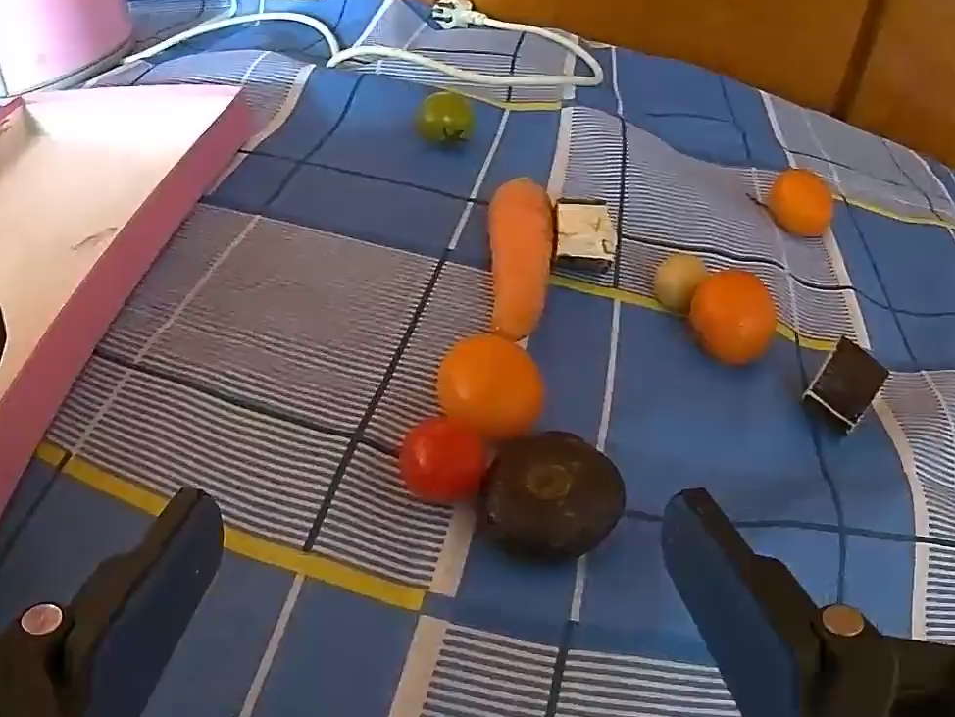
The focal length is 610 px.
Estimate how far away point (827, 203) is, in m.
0.290
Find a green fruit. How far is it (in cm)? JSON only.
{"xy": [445, 118], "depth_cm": 32.6}
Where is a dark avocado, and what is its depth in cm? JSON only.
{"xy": [552, 493], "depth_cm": 16.5}
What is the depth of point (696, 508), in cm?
9.6
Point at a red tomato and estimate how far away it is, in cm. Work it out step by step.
Position in the image: (442, 457)
Edge pixels: (402, 444), (482, 477)
Size in pixels = √((482 − 402)² + (477 − 444)²) = 87 px
Actual size ≈ 2.5 cm
Depth = focal length × actual size ÷ size in pixels = 610 × 2.5 ÷ 87 = 17.5 cm
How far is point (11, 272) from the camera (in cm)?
23.9
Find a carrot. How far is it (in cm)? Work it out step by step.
Position in the image: (519, 254)
Edge pixels: (490, 260), (552, 260)
Size in pixels = 552 − 490 = 62 px
Actual size ≈ 2.6 cm
Depth = focal length × actual size ÷ size in pixels = 610 × 2.6 ÷ 62 = 25.6 cm
